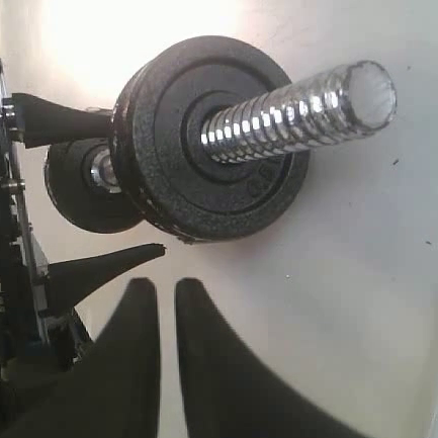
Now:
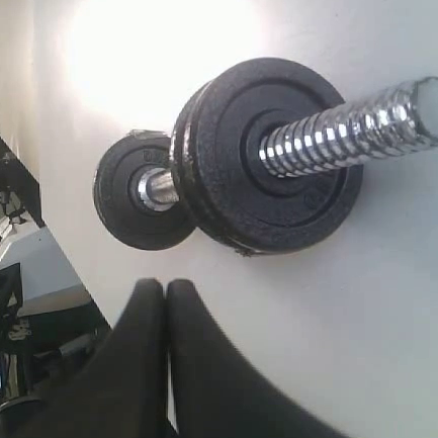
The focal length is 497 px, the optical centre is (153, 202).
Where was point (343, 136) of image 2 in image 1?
[278, 122]
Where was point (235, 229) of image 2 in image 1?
[172, 216]
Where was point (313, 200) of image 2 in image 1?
[256, 188]
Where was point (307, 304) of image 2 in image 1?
[254, 292]
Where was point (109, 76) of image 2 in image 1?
[74, 50]
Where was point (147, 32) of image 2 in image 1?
[109, 5]
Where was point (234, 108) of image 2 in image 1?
[175, 89]
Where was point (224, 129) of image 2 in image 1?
[163, 111]
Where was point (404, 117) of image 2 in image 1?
[335, 104]
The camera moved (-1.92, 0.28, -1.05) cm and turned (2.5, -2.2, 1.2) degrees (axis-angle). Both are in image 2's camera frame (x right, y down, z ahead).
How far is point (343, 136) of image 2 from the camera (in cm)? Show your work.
In image 1: (278, 122)
Lens distortion: small
Corrected for the turn = (278, 122) rotated by (-2.5, 2.2, -1.2) degrees = (296, 141)
Parallax in x = 296 - 343 = -47 px
Pixels from centre = 296 - 153 = 143 px
Depth = (focal length * move right - pixels from centre * move ahead) / parallax = (497 * (-1.92) - 143 * (-1.05)) / (-47) = (-954.24 - (-150.15)) / (-47) = -804.09 / (-47) = 17.1 cm
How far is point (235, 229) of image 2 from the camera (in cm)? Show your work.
In image 1: (172, 216)
Lens distortion: small
Corrected for the turn = (172, 216) rotated by (-2.5, 2.2, -1.2) degrees = (192, 237)
Parallax in x = 192 - 235 = -43 px
Pixels from centre = 192 - 153 = 39 px
Depth = (focal length * move right - pixels from centre * move ahead) / parallax = (497 * (-1.92) - 39 * (-1.05)) / (-43) = (-954.24 - (-40.95)) / (-43) = -913.29 / (-43) = 21.2 cm
